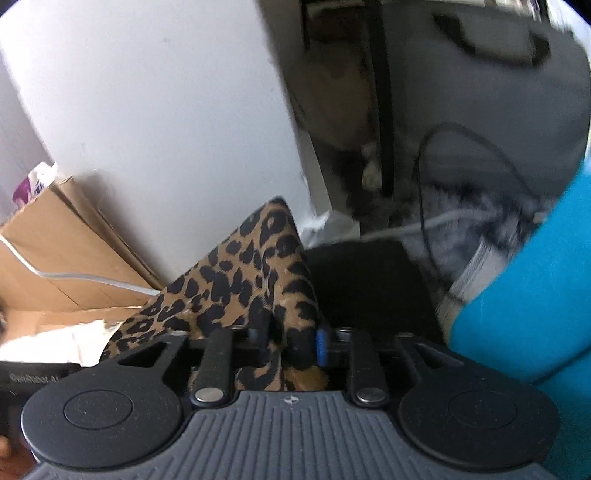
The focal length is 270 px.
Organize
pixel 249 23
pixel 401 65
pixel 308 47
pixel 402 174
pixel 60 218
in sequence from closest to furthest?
pixel 249 23 < pixel 60 218 < pixel 401 65 < pixel 402 174 < pixel 308 47

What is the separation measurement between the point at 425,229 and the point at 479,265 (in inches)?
3.42

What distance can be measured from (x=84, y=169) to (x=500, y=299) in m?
0.325

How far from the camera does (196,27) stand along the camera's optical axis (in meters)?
0.132

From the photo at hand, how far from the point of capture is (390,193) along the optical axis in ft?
1.228

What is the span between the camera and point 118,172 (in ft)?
0.663

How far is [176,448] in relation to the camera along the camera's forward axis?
0.038 meters

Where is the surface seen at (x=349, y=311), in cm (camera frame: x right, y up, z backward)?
(4.2, -4.5, -20.1)

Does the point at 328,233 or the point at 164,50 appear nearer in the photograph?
the point at 164,50

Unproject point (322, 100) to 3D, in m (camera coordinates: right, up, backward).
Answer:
(0.047, 0.246, -0.401)

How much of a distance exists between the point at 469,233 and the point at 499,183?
4.48 inches

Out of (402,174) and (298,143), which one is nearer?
(298,143)

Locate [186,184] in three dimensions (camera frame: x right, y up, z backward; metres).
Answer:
(-0.092, 0.057, -0.219)

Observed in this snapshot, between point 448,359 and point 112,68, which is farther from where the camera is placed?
point 112,68

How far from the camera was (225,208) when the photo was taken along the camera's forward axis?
0.239 metres

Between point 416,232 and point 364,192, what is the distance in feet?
0.353

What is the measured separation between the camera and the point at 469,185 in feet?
1.109

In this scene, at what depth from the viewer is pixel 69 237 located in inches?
8.58

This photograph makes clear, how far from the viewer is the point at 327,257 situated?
0.237m

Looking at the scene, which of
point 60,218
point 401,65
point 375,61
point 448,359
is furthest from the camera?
point 401,65

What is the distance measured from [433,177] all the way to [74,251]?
478mm

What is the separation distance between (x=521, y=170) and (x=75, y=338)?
2.300 feet

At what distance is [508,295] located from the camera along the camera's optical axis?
0.098 m
